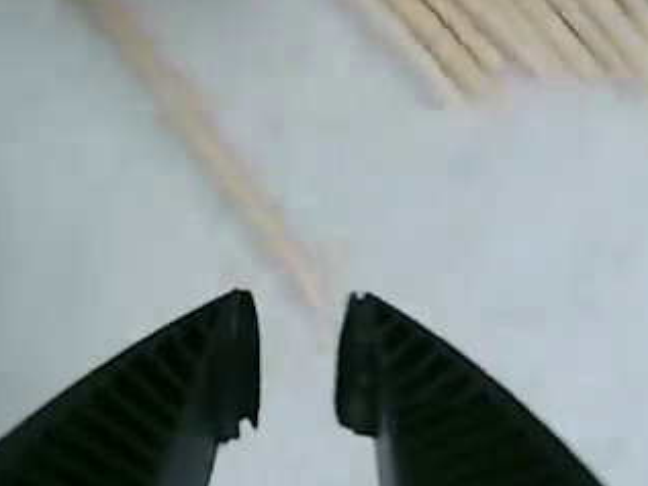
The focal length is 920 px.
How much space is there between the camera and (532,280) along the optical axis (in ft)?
0.69

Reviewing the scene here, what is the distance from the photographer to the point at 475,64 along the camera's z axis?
7.91 inches

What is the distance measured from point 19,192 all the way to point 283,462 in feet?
0.27

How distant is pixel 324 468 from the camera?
21.0 cm

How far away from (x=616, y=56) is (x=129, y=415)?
0.481 ft

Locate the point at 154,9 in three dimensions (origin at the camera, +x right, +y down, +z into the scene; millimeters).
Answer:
(-35, -48, 184)

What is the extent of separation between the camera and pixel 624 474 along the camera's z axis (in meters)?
0.23

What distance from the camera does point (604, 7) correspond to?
200 mm

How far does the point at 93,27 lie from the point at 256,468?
0.331ft

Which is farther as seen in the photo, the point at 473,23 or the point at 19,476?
the point at 473,23

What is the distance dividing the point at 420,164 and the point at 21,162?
0.08m

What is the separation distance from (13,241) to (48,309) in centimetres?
1.6

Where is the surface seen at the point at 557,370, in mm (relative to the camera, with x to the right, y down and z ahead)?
(54, 29, 217)

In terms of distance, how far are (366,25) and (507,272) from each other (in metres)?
0.06

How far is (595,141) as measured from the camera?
209mm

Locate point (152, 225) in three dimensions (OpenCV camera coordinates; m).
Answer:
(-0.036, -0.004, 0.192)

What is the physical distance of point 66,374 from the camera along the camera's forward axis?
0.635 ft

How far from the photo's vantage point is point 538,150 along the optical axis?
0.21 metres

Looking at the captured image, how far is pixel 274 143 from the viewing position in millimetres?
194

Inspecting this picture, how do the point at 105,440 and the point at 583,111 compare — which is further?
the point at 583,111

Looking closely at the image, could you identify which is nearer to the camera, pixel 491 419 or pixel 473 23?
pixel 491 419
